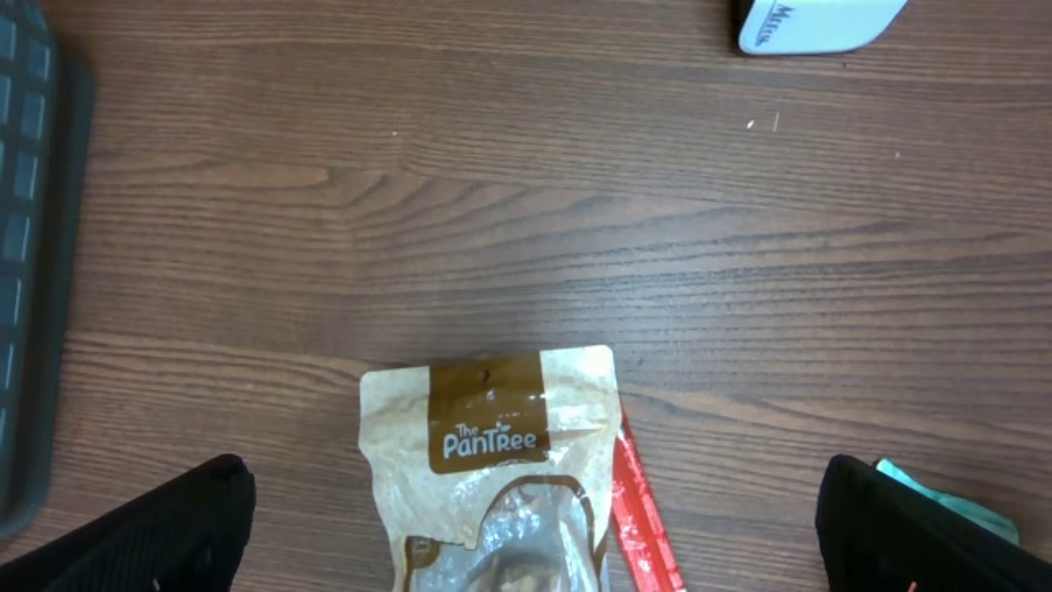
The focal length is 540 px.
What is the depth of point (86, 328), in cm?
34.7
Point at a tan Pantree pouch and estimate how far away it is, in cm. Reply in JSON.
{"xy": [487, 434], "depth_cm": 30.7}
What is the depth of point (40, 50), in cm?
31.4
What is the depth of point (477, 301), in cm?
34.0
